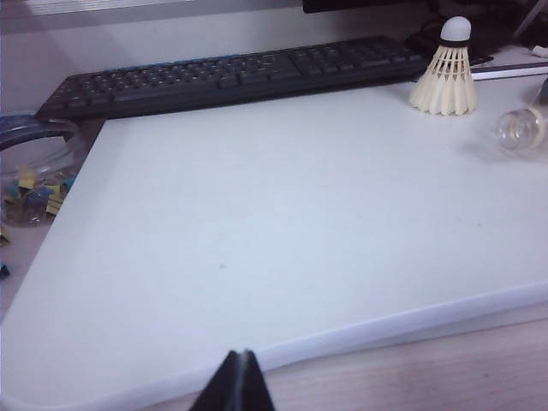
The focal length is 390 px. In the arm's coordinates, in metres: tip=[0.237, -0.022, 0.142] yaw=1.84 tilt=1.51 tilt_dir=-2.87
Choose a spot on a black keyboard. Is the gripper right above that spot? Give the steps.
Black keyboard: at (232, 76)
Where the gripper would land: below the picture
Offset right in the picture ≈ -0.051 m
Offset up in the picture ≈ 0.395 m
Picture right, in the arm's axes = (cos(yaw), sin(yaw)) = (cos(1.84), sin(1.84)) = (-0.266, 0.964)
Picture up, in the arm's axes = (-sin(yaw), cos(yaw)) = (-0.964, -0.266)
Move = offset right · picture right + offset up · picture up = -0.051 · (-0.266, 0.964) + 0.395 · (-0.964, -0.266) = (-0.367, -0.154) m
New position = tip + move = (0.237, -0.022) + (-0.367, -0.154) = (-0.130, -0.176) m
Distance to move = √((-0.367)² + (-0.154)²) = 0.398 m
Lined up (within 0.02 m)? 0.398 ≥ 0.02, so no
